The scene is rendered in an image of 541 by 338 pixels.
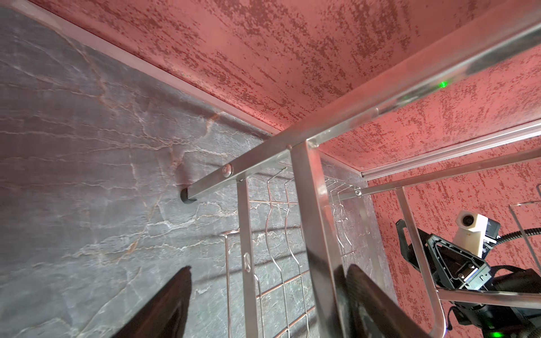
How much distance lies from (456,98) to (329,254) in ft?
1.478

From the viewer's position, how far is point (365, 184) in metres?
0.716

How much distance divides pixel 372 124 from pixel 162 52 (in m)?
0.405

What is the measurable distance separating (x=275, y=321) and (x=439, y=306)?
9.50 inches

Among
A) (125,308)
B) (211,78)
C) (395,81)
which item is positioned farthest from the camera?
(211,78)

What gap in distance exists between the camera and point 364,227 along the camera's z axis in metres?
0.580

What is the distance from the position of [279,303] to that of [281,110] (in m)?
0.279

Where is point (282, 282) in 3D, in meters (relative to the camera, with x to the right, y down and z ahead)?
(0.019, 0.150, 0.265)

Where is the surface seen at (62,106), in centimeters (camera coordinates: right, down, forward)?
(-15.9, -4.4, 14.6)

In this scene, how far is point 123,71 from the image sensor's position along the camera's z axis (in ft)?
0.615

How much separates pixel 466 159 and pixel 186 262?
0.856 m

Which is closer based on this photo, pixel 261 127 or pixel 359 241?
pixel 261 127

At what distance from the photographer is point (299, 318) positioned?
270 mm

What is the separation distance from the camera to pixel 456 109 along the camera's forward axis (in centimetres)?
39.4

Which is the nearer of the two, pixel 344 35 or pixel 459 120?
pixel 344 35

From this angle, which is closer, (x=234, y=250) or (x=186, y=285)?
(x=186, y=285)

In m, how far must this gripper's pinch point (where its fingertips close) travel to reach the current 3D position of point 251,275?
0.044

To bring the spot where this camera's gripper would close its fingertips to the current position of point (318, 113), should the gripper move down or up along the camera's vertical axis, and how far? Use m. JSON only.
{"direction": "up", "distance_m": 0.077}

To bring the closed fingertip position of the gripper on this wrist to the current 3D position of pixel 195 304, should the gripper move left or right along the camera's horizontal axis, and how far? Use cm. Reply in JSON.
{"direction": "left", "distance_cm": 6.8}

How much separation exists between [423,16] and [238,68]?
0.705 feet

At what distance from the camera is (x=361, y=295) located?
0.259ft

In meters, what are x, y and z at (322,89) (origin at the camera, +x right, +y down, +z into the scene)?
(0.085, -0.116, 0.299)

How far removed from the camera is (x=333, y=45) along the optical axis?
22.9cm

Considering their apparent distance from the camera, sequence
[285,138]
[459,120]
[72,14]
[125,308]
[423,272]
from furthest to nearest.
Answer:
1. [459,120]
2. [423,272]
3. [72,14]
4. [125,308]
5. [285,138]

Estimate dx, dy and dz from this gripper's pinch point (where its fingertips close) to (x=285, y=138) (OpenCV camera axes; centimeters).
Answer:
(1.0, -6.6, 1.5)

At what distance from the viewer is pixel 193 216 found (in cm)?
19.8

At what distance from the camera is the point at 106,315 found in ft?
0.435
